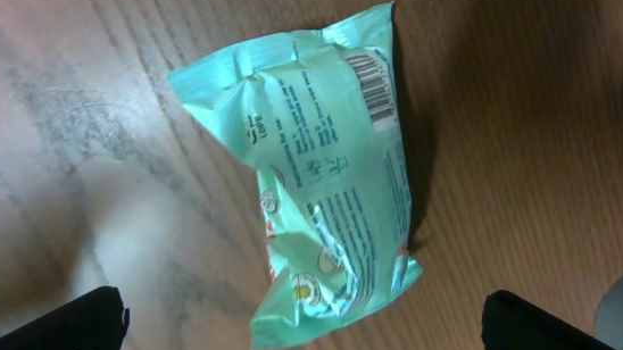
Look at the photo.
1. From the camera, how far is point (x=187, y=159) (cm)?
about 15.9 centimeters
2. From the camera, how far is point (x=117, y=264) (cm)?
about 17.3 centimeters
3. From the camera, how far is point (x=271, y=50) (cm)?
about 12.2 centimeters
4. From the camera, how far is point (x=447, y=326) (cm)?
about 19.8 centimeters
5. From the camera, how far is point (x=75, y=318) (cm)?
about 7.6 centimeters
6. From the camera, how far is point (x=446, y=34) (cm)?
about 15.1 centimeters
